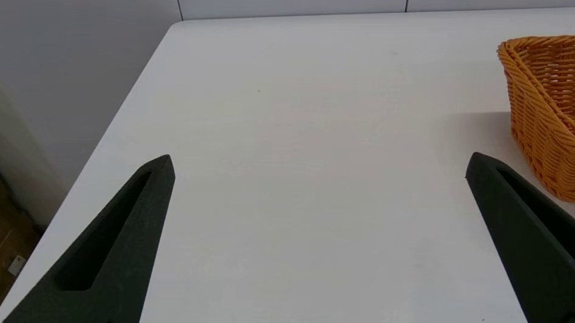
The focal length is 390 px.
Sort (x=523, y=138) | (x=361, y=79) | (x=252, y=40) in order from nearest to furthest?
(x=523, y=138) < (x=361, y=79) < (x=252, y=40)

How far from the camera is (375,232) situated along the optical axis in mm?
337

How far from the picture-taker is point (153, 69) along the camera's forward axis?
576mm

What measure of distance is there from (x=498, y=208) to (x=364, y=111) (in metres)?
0.380

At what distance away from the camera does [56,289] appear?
7.2cm

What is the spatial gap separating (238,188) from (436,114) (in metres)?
0.253

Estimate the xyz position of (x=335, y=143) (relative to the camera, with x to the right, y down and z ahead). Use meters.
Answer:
(0.053, -0.019, 0.431)

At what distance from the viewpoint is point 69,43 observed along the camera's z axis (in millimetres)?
745

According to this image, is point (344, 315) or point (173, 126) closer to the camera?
point (344, 315)

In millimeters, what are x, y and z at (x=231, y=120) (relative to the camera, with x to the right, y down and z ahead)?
(-66, -48, 471)

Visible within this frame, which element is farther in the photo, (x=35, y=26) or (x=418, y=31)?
(x=35, y=26)

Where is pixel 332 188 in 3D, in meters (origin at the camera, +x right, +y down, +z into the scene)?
(0.044, 0.026, 0.380)

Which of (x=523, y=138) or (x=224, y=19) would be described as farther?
(x=224, y=19)

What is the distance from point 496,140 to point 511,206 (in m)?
0.371

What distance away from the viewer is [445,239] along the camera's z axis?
32.8 centimetres

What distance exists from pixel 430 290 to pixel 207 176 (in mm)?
236

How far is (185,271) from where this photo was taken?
317 millimetres

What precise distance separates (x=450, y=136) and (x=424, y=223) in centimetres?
13.6

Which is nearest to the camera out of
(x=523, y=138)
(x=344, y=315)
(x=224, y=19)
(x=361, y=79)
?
(x=344, y=315)

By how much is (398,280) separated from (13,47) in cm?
81.2

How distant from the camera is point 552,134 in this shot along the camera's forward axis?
303mm

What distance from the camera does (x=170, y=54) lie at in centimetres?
60.7

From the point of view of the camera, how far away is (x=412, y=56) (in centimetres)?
57.6
